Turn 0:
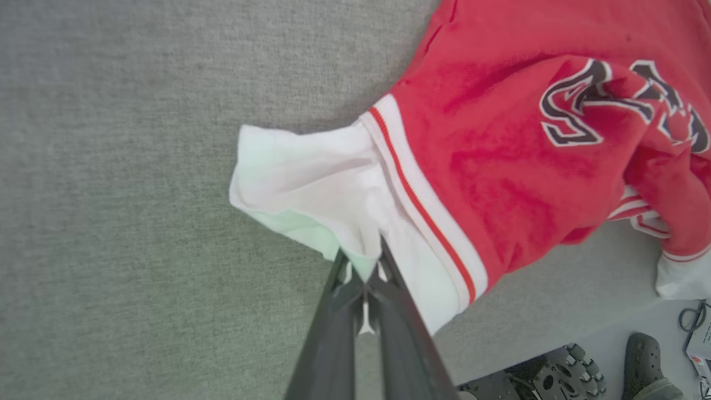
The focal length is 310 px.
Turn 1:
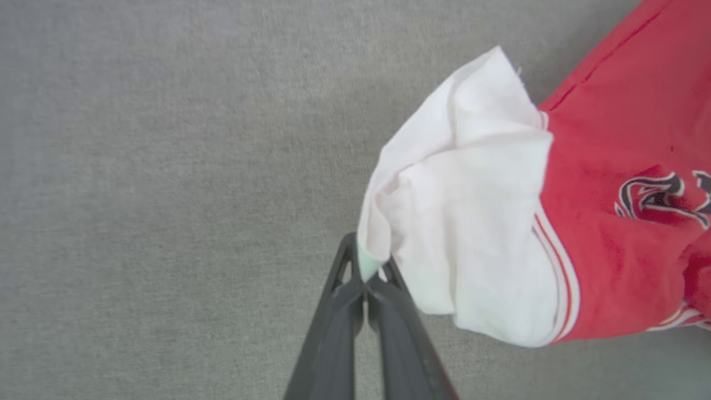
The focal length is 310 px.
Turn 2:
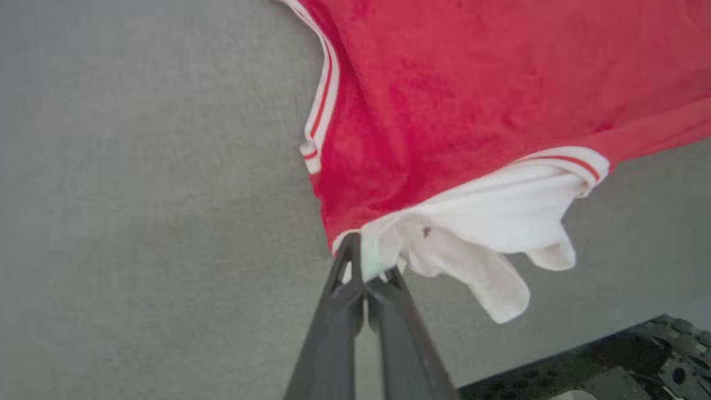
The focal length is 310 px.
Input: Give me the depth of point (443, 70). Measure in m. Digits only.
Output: 0.213
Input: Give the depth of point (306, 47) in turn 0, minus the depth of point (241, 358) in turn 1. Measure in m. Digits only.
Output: -0.062
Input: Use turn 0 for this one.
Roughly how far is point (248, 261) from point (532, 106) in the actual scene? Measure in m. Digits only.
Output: 0.160
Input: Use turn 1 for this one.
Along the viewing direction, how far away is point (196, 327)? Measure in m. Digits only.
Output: 0.180
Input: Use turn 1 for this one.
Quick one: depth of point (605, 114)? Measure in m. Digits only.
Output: 0.195
